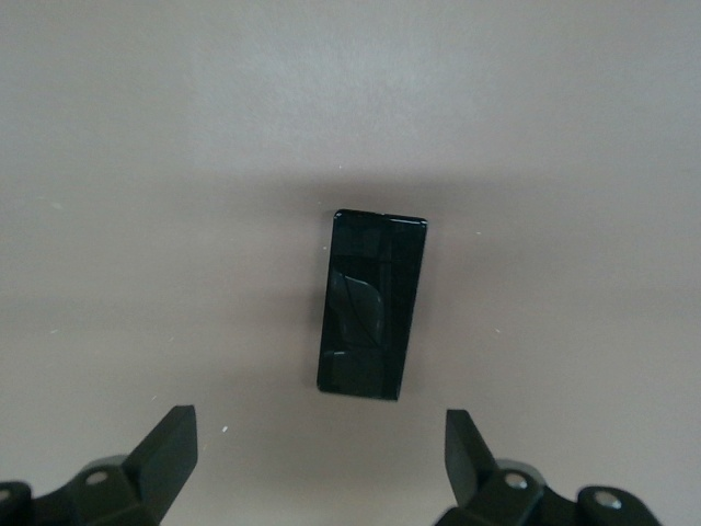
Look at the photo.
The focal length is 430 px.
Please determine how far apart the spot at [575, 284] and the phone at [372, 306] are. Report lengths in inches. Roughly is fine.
Looks like 7in.
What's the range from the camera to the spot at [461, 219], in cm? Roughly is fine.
About 33cm.
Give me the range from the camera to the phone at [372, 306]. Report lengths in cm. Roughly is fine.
Estimated at 34cm.
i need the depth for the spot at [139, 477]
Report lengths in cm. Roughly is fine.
11cm.
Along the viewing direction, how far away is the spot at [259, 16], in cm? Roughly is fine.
Close to 29cm.
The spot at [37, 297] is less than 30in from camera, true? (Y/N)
Y
